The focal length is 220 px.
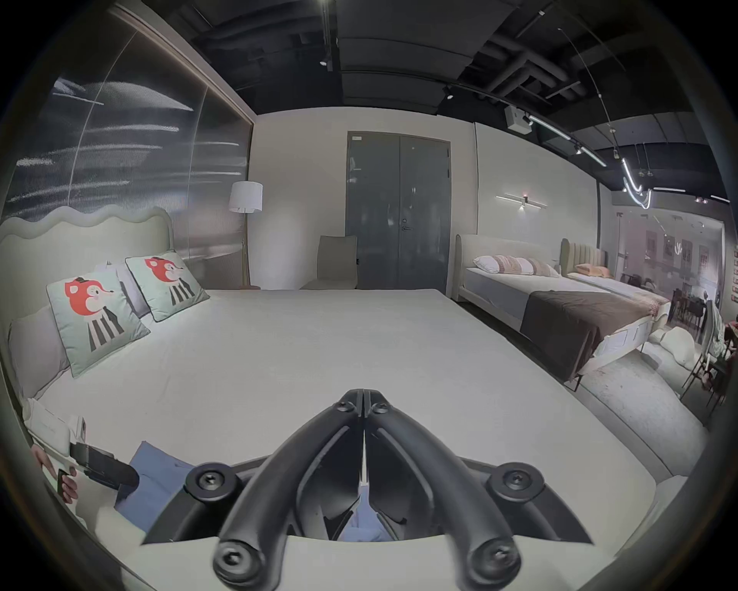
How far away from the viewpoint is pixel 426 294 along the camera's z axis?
1.274 metres

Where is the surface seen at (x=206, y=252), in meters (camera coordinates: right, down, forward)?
(-1.643, -0.443, 1.792)

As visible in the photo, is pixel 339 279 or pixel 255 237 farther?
pixel 255 237

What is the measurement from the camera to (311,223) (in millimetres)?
2676

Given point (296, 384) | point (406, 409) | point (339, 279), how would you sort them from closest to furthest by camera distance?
point (406, 409) → point (296, 384) → point (339, 279)

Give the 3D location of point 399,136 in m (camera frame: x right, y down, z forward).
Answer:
(0.414, -2.187, 2.458)

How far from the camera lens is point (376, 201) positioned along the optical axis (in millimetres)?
2692

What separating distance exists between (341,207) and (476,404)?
2.729 m

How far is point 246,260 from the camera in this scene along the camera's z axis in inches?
102.39

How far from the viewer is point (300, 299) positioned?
1135 mm

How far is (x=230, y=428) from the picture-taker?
30.3 cm

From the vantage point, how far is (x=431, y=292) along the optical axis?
1320 millimetres

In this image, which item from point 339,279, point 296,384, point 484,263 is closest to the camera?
point 296,384

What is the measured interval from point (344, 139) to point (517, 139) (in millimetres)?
2885

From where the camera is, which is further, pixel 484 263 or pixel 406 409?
pixel 484 263

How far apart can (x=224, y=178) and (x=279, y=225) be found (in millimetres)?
957

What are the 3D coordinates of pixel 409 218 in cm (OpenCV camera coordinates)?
(54.0, -105.2, 278.2)

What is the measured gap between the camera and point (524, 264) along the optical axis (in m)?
2.460

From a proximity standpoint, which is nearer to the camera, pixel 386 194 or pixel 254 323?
pixel 254 323

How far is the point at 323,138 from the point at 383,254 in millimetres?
1813

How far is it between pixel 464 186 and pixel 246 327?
10.387 ft

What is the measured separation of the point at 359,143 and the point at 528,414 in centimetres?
315.6

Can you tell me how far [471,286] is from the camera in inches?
100.44
